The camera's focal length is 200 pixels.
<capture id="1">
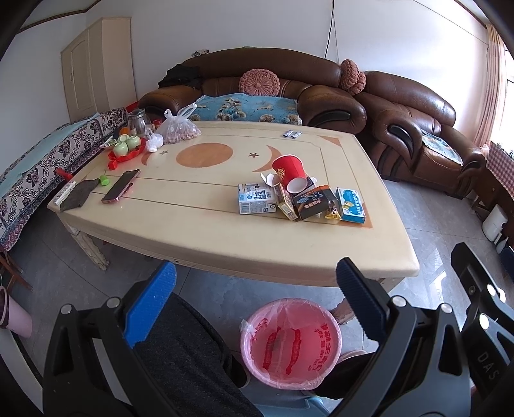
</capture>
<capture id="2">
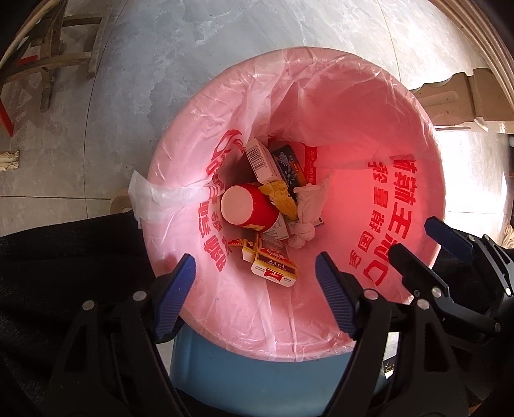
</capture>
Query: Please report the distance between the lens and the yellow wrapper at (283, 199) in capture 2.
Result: 0.270 meters
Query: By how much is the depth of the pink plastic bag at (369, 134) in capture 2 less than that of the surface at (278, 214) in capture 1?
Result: 0.288 meters
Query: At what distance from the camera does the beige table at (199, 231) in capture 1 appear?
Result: 0.418 meters
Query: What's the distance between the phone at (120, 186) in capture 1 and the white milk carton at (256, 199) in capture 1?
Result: 0.442 meters
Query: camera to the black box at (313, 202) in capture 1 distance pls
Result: 0.422 meters
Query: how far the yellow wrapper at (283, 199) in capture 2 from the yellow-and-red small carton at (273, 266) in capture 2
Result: 0.092 meters
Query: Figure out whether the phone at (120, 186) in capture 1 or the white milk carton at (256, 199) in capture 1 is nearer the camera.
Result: the white milk carton
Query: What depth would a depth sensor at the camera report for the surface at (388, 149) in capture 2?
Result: 0.164 meters
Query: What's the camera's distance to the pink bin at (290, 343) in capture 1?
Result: 0.584 meters
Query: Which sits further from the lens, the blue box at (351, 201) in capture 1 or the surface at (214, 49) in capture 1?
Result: the surface at (214, 49) in capture 1
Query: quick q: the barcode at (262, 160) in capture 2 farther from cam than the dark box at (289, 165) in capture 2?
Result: no
